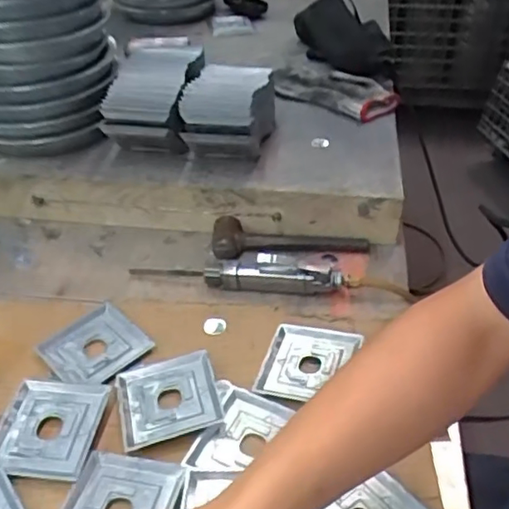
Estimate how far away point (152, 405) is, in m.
0.530
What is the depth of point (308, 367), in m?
0.561
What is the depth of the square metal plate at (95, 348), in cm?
59.7
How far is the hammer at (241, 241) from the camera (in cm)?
72.2
